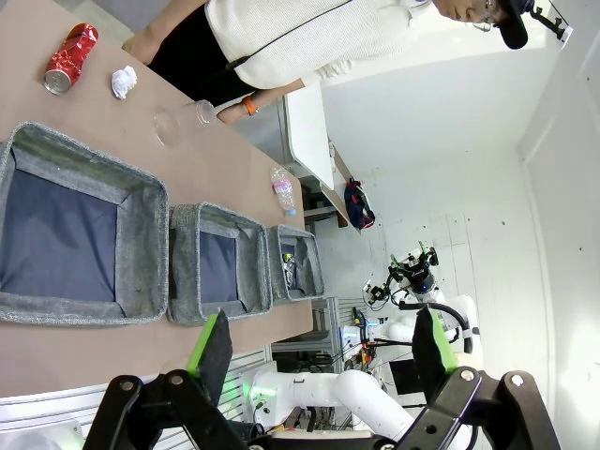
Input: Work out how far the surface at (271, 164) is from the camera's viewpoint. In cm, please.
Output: 114.0 centimetres
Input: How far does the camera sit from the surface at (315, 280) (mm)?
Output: 1152 millimetres
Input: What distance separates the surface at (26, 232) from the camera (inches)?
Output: 13.4 inches
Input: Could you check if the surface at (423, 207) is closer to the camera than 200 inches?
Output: yes
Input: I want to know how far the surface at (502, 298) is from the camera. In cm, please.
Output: 299.0 centimetres
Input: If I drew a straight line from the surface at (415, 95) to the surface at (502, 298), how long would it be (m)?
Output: 2.163 metres
